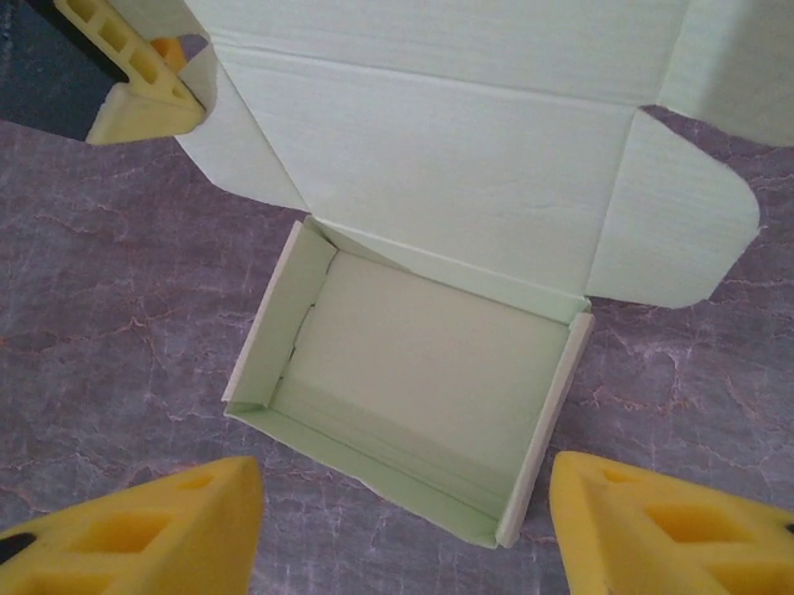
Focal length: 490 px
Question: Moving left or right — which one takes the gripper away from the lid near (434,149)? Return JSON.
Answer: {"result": "left"}

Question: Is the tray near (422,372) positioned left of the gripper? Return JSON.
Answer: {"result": false}

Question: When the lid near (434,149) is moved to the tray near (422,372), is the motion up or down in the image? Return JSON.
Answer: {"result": "down"}

